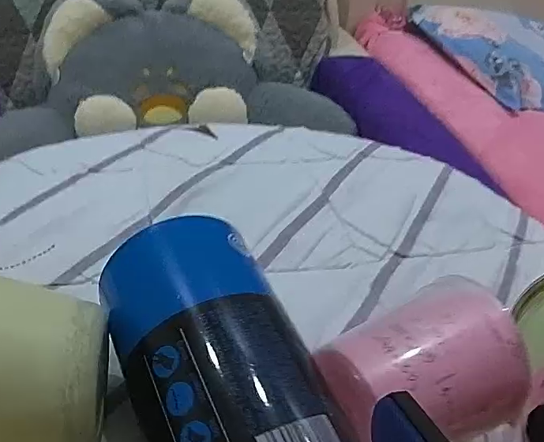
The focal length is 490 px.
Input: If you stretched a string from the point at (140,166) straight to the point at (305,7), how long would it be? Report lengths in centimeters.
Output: A string stretched from the point at (140,166) to the point at (305,7) would measure 70.3 cm.
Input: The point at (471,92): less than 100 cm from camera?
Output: yep
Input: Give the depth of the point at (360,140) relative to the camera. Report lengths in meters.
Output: The point at (360,140) has a depth from the camera of 0.369 m.
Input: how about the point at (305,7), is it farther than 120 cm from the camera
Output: nope
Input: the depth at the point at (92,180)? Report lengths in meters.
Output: The camera sees the point at (92,180) at a depth of 0.287 m.
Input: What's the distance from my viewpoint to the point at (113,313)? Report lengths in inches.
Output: Relative to the camera, the point at (113,313) sits at a depth of 6.6 in.
